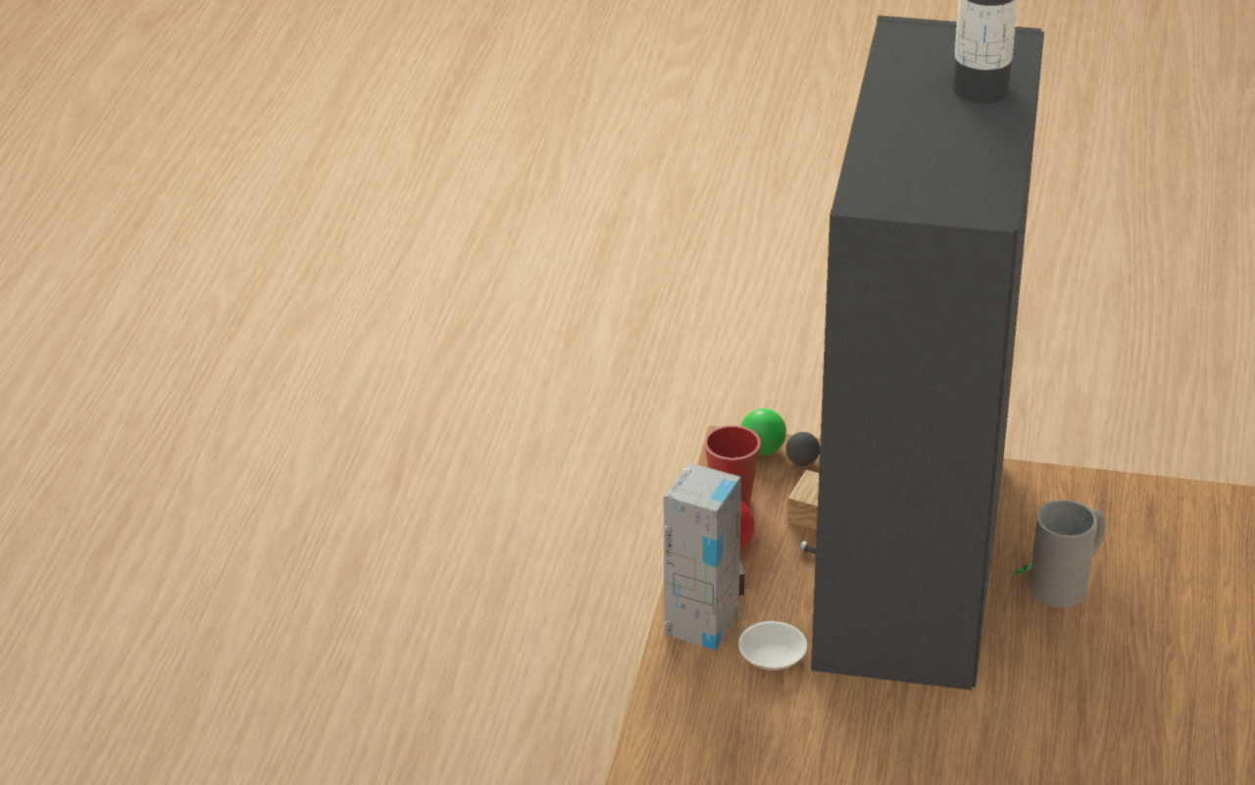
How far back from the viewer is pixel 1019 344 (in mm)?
4477

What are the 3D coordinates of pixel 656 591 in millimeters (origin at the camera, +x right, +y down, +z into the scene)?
(45, 306, 3971)

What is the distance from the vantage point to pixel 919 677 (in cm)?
288.9

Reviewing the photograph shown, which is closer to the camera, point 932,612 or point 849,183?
point 849,183

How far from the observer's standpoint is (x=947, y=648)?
2.85 m

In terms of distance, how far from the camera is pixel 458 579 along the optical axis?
13.120 feet

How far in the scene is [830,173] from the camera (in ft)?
16.18

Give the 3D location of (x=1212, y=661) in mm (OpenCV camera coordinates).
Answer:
(662, 305, 2918)

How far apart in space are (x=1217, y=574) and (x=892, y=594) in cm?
45.8

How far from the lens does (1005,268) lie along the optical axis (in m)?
2.55

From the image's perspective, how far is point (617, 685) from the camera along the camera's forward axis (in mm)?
3804

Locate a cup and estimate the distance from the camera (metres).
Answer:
(734, 454), 3.145 metres

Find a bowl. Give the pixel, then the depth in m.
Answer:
(773, 645), 2.943 m

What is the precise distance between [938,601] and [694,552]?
0.28m

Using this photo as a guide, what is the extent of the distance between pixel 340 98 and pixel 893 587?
264.1 centimetres

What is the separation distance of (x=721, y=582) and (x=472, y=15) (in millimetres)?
2780

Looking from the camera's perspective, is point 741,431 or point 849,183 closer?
point 849,183

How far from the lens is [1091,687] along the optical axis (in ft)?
9.47

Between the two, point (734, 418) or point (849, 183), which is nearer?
point (849, 183)
